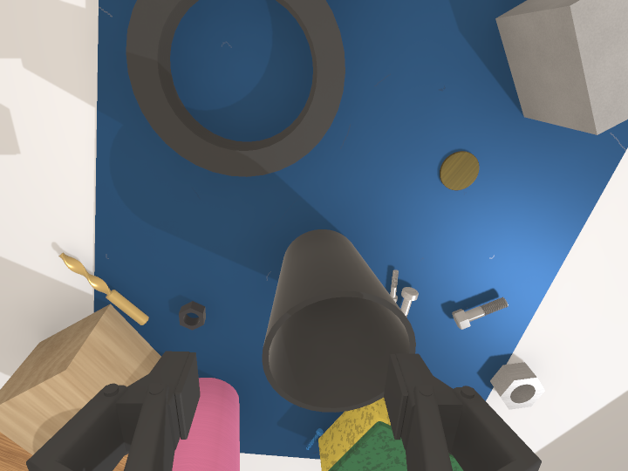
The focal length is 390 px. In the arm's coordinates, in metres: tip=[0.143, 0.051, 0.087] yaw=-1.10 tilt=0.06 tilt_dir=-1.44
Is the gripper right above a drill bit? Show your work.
Drill bit: pixel (105, 290)
Going straight down, the gripper lands at: (287, 265)
Offset right in the image ≈ -0.118 m
Offset up in the image ≈ -0.024 m
Image right, in the arm's axes = (cos(yaw), sin(yaw)) = (cos(-1.10), sin(-1.10)) = (0.454, -0.891)
Image up, in the arm's axes = (-sin(yaw), cos(yaw)) = (0.891, 0.454)
Move = offset right × image right + offset up × image up = -0.118 × (0.454, -0.891) + (-0.024) × (0.891, 0.454) = (-0.075, 0.094) m
Target = tip + move = (0.143, 0.051) + (-0.075, 0.094) = (0.068, 0.145) m
Length of the move = √((-0.075)² + 0.094²) = 0.120 m
Lined up (within 0.02 m)? 0.120 ≥ 0.02, so no
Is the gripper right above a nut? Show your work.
Nut: pixel (189, 320)
Going straight down, the gripper lands at: (287, 265)
Offset right in the image ≈ -0.067 m
Offset up in the image ≈ -0.051 m
Image right, in the arm's axes = (cos(yaw), sin(yaw)) = (cos(-1.10), sin(-1.10)) = (0.454, -0.891)
Image up, in the arm's axes = (-sin(yaw), cos(yaw)) = (0.891, 0.454)
Move = offset right × image right + offset up × image up = -0.067 × (0.454, -0.891) + (-0.051) × (0.891, 0.454) = (-0.076, 0.037) m
Target = tip + move = (0.143, 0.051) + (-0.076, 0.037) = (0.067, 0.088) m
Length of the move = √((-0.076)² + 0.037²) = 0.085 m
Lined up (within 0.02 m)? 0.085 ≥ 0.02, so no
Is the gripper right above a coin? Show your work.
Coin: pixel (459, 170)
Going straight down, the gripper lands at: (287, 265)
Offset right in the image ≈ 0.106 m
Offset up in the image ≈ 0.058 m
Image right, in the arm's axes = (cos(yaw), sin(yaw)) = (cos(-1.10), sin(-1.10)) = (0.454, -0.891)
Image up, in the arm's axes = (-sin(yaw), cos(yaw)) = (0.891, 0.454)
Move = offset right × image right + offset up × image up = 0.106 × (0.454, -0.891) + 0.058 × (0.891, 0.454) = (0.100, -0.068) m
Target = tip + move = (0.143, 0.051) + (0.100, -0.068) = (0.243, -0.017) m
Length of the move = √(0.100² + (-0.068)²) = 0.121 m
Lined up (within 0.02 m)? 0.121 ≥ 0.02, so no
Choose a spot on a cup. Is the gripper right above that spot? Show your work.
Cup: pixel (331, 332)
Going straight down, the gripper lands at: (287, 265)
Offset right in the image ≈ 0.027 m
Offset up in the image ≈ -0.035 m
Image right, in the arm's axes = (cos(yaw), sin(yaw)) = (cos(-1.10), sin(-1.10)) = (0.454, -0.891)
Image up, in the arm's axes = (-sin(yaw), cos(yaw)) = (0.891, 0.454)
Move = offset right × image right + offset up × image up = 0.027 × (0.454, -0.891) + (-0.035) × (0.891, 0.454) = (-0.019, -0.040) m
Target = tip + move = (0.143, 0.051) + (-0.019, -0.040) = (0.124, 0.011) m
Length of the move = √((-0.019)² + (-0.040)²) = 0.044 m
Lined up (within 0.02 m)? 0.044 ≥ 0.02, so no
